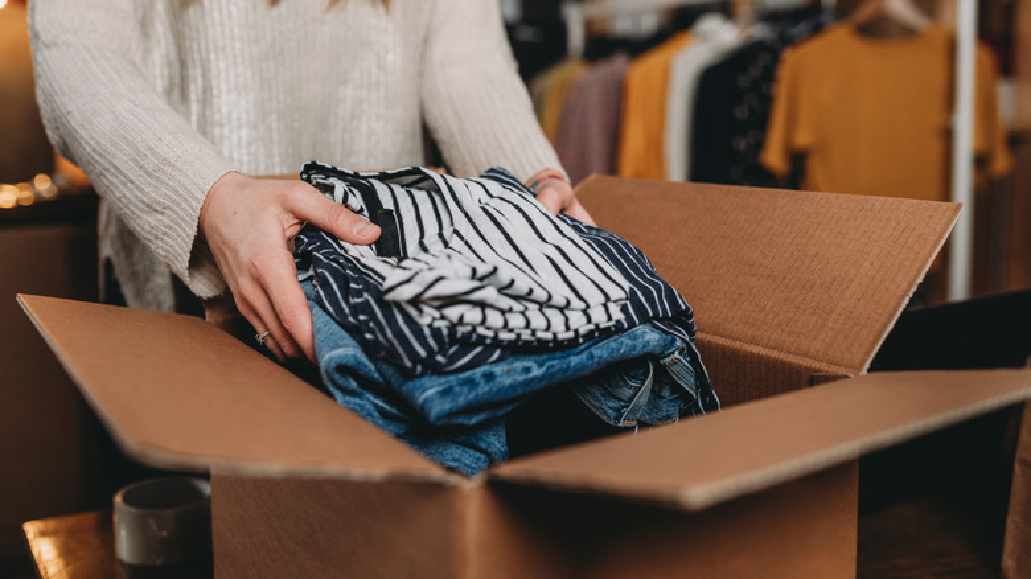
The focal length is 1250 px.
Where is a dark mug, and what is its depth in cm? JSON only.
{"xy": [163, 521], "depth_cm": 114.8}
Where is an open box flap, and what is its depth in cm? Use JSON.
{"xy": [209, 398], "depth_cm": 76.0}
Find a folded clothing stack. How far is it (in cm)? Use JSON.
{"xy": [489, 313], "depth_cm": 87.9}
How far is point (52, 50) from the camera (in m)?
1.17
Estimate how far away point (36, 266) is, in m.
1.49
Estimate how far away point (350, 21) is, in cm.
139.2
